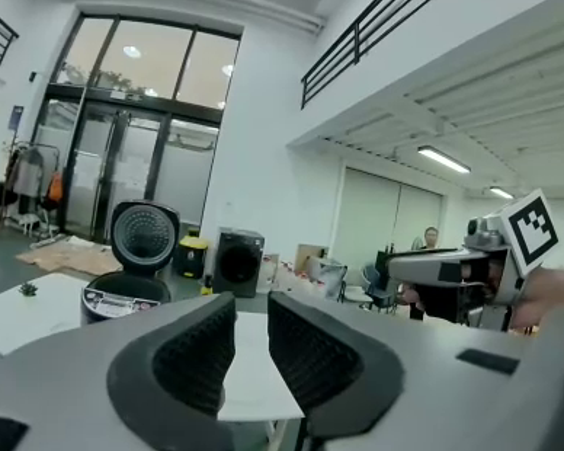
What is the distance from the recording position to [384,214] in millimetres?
4463

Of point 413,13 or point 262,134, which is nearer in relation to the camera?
point 413,13

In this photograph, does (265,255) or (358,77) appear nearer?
(358,77)

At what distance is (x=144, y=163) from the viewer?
10.101 ft

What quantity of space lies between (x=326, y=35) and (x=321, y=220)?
10.793 ft

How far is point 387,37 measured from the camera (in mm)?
1568

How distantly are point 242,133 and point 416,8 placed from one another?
2.828m

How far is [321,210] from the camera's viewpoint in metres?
3.926

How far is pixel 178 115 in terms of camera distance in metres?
3.140

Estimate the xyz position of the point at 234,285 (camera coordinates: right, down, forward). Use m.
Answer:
(-0.600, 0.801, 2.837)

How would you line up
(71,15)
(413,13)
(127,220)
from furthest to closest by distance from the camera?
1. (71,15)
2. (413,13)
3. (127,220)

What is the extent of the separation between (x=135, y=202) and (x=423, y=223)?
5.750 metres

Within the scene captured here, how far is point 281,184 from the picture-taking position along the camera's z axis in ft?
11.839

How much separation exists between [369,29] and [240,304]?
141.66 inches

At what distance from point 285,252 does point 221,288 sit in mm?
1338

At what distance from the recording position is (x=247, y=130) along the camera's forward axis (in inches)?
130.67

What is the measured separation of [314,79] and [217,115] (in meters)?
1.760

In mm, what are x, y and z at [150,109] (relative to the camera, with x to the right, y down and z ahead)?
(-2204, -1910, 2952)

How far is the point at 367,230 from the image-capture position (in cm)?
432.3

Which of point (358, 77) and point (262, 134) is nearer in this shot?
point (358, 77)

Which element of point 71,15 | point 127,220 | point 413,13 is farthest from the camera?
point 71,15

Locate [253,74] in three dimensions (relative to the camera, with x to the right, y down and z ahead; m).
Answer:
(-0.433, -2.581, 3.205)

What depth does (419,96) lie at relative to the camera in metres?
1.874
